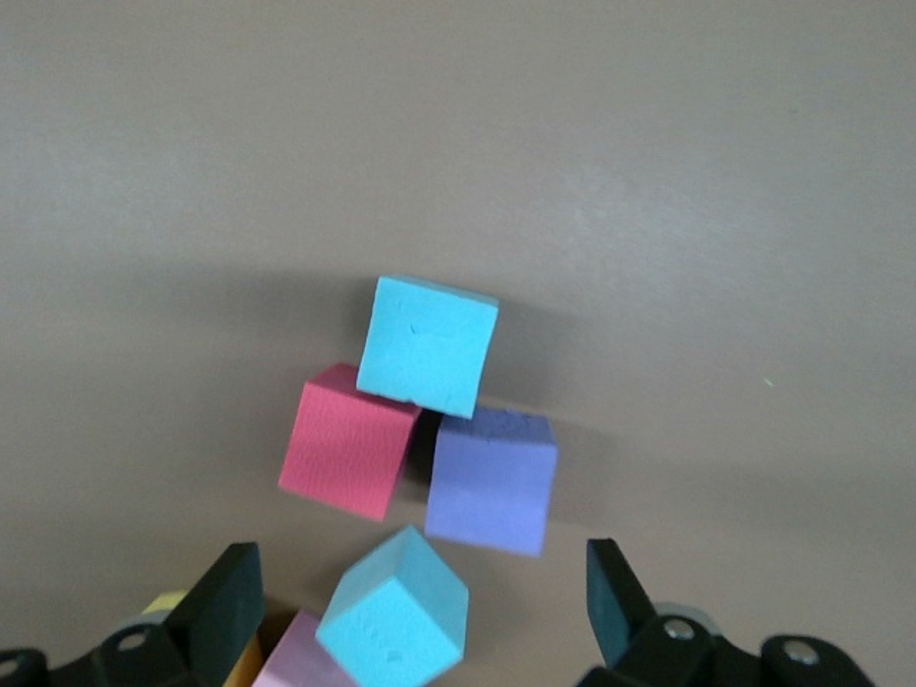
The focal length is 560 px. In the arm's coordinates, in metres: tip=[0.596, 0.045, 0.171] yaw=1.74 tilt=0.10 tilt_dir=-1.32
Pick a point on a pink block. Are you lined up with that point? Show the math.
Pink block: at (351, 435)
Spot straight below the gripper: (462, 432)
Gap right in the picture ≈ -0.057 m
Gap up in the picture ≈ 0.000 m
Picture right, in the arm's axes = (cos(yaw), sin(yaw)) = (cos(1.74), sin(1.74)) = (-0.168, 0.986)
Picture up, in the arm's axes = (-sin(yaw), cos(yaw)) = (-0.986, -0.168)
Move = gap right × picture right + gap up × picture up = -0.057 × (-0.168, 0.986) + 0.000 × (-0.986, -0.168) = (0.010, -0.056) m
Target = tip + move = (0.596, 0.045) + (0.010, -0.056) = (0.606, -0.011) m
Length of the move = √(0.010² + (-0.056)²) = 0.057 m
Lined up (within 0.02 m)? 0.057 ≥ 0.02, so no
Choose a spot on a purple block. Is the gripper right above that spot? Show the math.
Purple block: at (494, 464)
Spot straight below the gripper: (462, 432)
Gap right in the picture ≈ 0.017 m
Gap up in the picture ≈ -0.016 m
Picture right, in the arm's axes = (cos(yaw), sin(yaw)) = (cos(1.74), sin(1.74)) = (-0.168, 0.986)
Picture up, in the arm's axes = (-sin(yaw), cos(yaw)) = (-0.986, -0.168)
Move = gap right × picture right + gap up × picture up = 0.017 × (-0.168, 0.986) + (-0.016) × (-0.986, -0.168) = (0.013, 0.019) m
Target = tip + move = (0.596, 0.045) + (0.013, 0.019) = (0.609, 0.064) m
Length of the move = √(0.013² + 0.019²) = 0.023 m
Lined up (within 0.02 m)? 0.023 ≥ 0.02, so no
